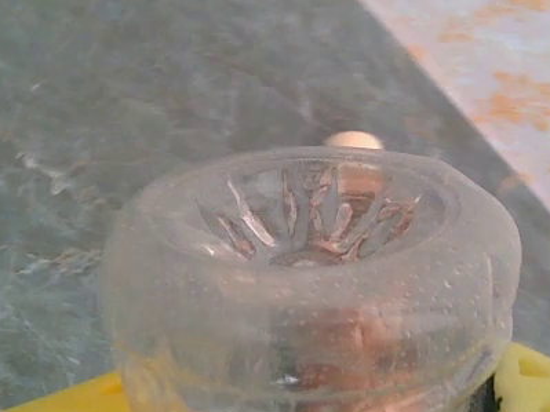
Depth-wise, the point at (177,84) or the point at (463,155): which comes first? Tell me briefly.
=> The point at (177,84) is in front.
Please tell me the depth of the point at (345,51) as seen from the camera. Tell me briefly.
=> Somewhere near 32.7 centimeters.
Looking at this photo, what's the depth of the point at (405,121)? Tell me briefly.
=> Somewhere near 34.6 centimeters.
Checking: how far is the point at (156,168) from my camera right now? Tell me briefly.
=> It's roughly 24.2 centimeters from the lens.
Compute the depth of the point at (356,94) in camera coordinates. Tell me briefly.
=> 32.4 centimeters.
At what distance from the camera does the point at (17,223) appear? Tell me briefly.
=> It's about 20.7 centimeters away.
For the log: distance between the point at (177,84) and the point at (405,121)? Tell me briefly.
=> That's roughly 15.9 centimeters.
